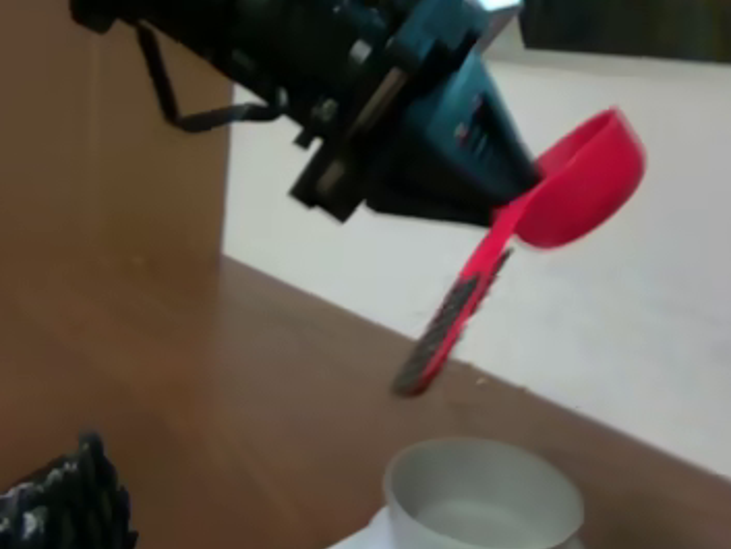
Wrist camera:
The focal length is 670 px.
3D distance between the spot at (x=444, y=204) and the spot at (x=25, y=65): 816 mm
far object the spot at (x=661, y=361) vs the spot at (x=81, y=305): the spot at (x=81, y=305)
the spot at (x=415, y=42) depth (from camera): 225 mm
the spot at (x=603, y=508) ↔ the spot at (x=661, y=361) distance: 172 mm
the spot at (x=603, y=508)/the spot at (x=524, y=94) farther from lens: the spot at (x=524, y=94)
